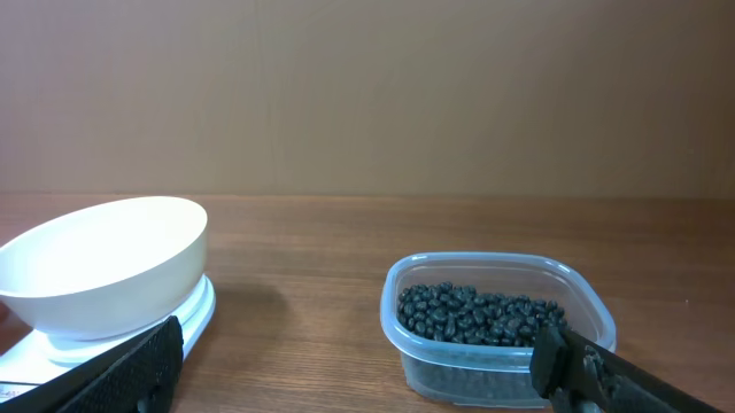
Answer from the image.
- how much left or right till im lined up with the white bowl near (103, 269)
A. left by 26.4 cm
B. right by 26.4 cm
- A
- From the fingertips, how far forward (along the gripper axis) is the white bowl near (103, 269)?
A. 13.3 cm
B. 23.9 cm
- B
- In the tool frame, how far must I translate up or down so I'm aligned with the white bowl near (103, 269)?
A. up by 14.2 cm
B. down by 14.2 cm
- B
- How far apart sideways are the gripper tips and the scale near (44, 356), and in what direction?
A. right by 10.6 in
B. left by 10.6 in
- B
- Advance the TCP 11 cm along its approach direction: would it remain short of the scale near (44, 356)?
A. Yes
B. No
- A
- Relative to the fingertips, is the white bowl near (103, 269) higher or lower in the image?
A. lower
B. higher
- B
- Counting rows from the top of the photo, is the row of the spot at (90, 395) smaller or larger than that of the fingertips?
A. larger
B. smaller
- A
